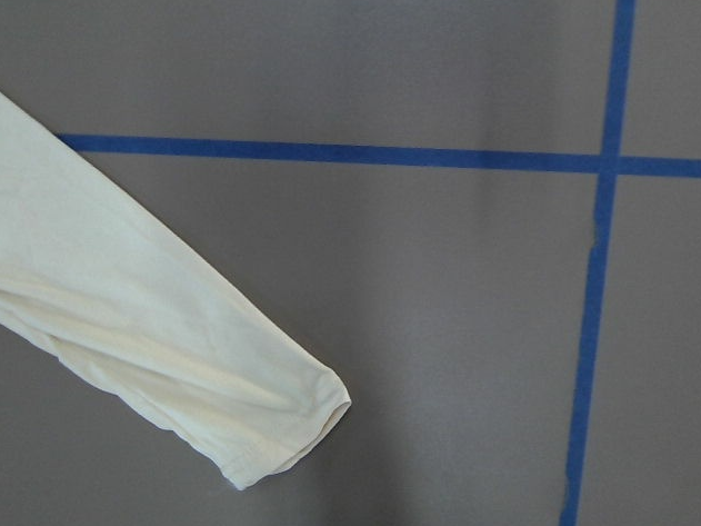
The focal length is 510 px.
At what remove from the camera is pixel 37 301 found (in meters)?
0.322

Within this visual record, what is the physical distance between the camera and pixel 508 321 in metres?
0.295

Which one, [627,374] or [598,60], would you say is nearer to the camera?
[598,60]

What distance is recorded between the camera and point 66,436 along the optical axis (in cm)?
33.3

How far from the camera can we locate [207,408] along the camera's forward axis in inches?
12.42

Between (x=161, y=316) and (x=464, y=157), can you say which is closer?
(x=464, y=157)

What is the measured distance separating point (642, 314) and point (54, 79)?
364mm

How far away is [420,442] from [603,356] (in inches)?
4.61

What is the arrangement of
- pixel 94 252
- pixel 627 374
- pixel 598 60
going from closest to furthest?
pixel 598 60 → pixel 627 374 → pixel 94 252

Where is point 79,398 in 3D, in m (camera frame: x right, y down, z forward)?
(-0.173, 0.087, 0.329)

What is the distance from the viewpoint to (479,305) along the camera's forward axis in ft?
0.967

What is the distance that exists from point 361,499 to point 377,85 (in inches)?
9.77

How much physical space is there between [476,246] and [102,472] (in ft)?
0.910

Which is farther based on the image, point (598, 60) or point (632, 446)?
point (632, 446)

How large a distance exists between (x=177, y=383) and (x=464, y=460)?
181 millimetres

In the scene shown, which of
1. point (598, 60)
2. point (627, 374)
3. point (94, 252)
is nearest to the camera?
point (598, 60)

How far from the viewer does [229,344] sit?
1.018 feet

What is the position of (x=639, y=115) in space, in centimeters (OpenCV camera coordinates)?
(15.4, -7.9, 27.2)

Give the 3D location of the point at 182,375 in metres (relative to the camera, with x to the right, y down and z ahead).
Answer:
(-0.103, 0.069, 0.315)

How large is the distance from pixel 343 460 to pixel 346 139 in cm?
19.4

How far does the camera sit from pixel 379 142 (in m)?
0.288

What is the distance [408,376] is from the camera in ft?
1.001

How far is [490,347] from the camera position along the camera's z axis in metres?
0.298
